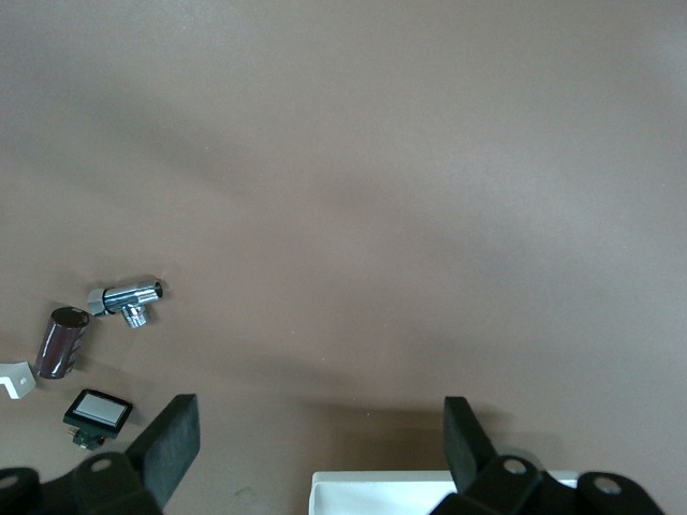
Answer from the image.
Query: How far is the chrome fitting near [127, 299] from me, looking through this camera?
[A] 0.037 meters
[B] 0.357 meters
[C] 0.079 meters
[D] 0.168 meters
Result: [B]
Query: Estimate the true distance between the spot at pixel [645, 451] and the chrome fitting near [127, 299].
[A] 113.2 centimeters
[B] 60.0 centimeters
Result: [B]
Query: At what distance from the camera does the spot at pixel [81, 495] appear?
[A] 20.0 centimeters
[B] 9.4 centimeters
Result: [B]
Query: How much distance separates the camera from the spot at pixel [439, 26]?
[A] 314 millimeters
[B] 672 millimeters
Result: [A]
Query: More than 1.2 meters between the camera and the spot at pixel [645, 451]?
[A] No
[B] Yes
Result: [A]
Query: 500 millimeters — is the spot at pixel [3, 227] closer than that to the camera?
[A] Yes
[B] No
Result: [A]
